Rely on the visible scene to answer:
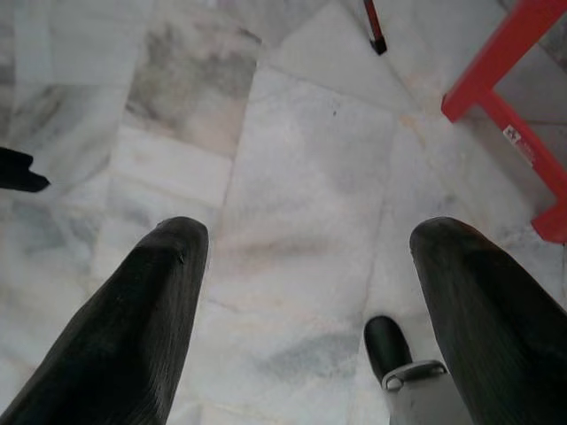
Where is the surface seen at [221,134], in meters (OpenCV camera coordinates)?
(-0.146, -0.179, 0.795)

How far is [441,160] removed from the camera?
2.280 feet

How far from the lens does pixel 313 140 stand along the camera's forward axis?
2.463ft

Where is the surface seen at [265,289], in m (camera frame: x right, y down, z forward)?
(-0.045, 0.147, 0.709)

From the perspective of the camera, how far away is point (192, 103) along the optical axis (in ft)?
2.708

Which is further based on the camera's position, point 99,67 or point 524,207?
point 99,67

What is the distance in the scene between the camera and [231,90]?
0.811m

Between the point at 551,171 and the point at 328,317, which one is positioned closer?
the point at 551,171

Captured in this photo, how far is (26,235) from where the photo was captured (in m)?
0.861

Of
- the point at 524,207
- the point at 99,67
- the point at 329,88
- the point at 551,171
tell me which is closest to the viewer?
the point at 551,171

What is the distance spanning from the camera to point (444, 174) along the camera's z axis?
0.689 metres

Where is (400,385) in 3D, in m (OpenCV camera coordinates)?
(0.142, 0.216, 0.458)

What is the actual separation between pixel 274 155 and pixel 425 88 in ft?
1.100

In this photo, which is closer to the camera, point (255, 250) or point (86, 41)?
point (255, 250)

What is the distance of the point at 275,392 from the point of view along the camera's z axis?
0.671 m

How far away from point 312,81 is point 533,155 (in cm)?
44.0

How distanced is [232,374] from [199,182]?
0.396 metres

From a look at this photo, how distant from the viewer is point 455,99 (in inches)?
25.82

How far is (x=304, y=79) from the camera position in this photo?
30.80 inches

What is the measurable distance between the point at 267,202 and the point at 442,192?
0.342 metres

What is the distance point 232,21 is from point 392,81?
1.331 ft

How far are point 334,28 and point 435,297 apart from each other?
82.7cm

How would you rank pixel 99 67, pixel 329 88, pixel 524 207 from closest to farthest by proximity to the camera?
1. pixel 524 207
2. pixel 329 88
3. pixel 99 67
